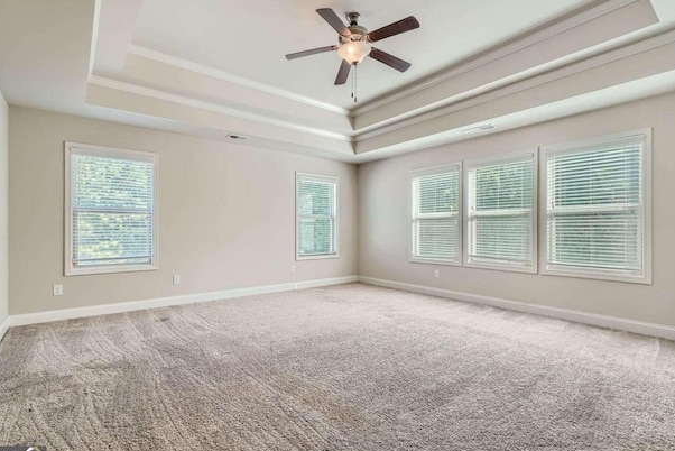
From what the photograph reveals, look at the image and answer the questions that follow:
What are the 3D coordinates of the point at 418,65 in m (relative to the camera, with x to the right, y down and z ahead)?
(0.98, -1.92, 4.26)

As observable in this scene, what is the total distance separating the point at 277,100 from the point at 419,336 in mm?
3679

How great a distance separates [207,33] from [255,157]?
249cm

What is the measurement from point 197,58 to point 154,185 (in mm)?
1841

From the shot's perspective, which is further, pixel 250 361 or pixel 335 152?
pixel 335 152

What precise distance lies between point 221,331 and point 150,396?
1.47 m

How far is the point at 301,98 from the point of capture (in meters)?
5.21

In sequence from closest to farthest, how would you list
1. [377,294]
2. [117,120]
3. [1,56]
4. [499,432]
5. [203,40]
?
[499,432]
[1,56]
[203,40]
[117,120]
[377,294]

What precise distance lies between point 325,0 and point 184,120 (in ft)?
8.04

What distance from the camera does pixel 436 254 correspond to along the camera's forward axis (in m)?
5.89

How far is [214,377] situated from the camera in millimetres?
2620

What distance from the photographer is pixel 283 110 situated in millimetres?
5105

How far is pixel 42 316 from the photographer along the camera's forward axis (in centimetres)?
406

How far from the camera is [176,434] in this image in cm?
188

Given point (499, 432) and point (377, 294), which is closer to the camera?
point (499, 432)

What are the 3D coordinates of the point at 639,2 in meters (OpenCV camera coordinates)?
(2.48, -1.83, 2.94)

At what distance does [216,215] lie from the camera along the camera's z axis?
5425 millimetres

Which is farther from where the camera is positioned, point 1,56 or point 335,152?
point 335,152

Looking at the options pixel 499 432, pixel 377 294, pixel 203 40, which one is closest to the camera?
pixel 499 432

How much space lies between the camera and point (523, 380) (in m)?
2.62

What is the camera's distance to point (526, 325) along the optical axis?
13.4ft

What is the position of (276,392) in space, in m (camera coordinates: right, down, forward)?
(-0.42, 1.15, 2.40)

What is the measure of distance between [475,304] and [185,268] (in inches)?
170
